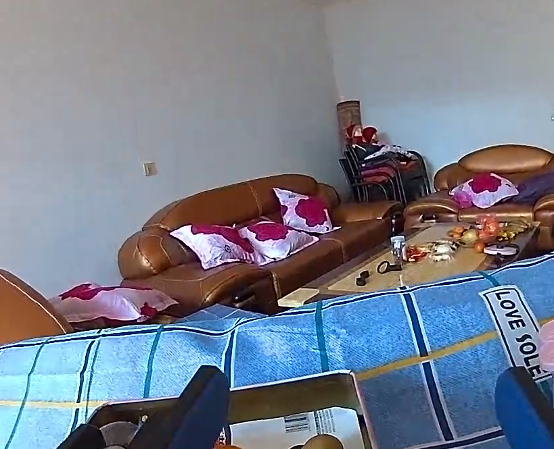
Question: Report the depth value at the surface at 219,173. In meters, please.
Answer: 3.272

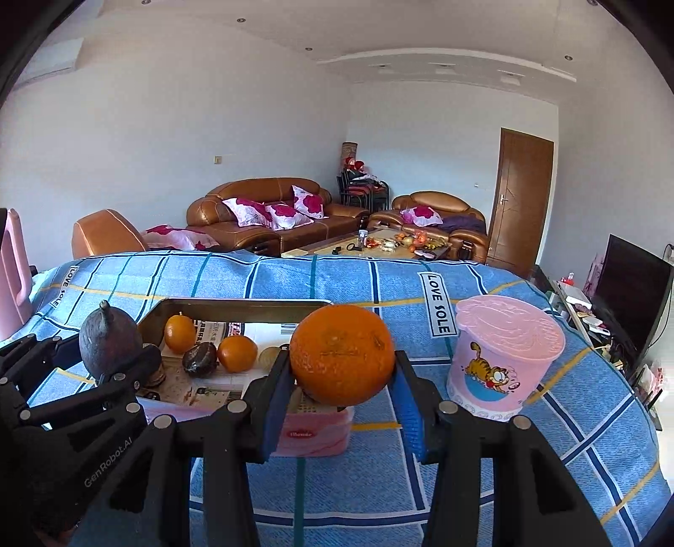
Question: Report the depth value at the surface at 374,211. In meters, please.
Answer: 3.754

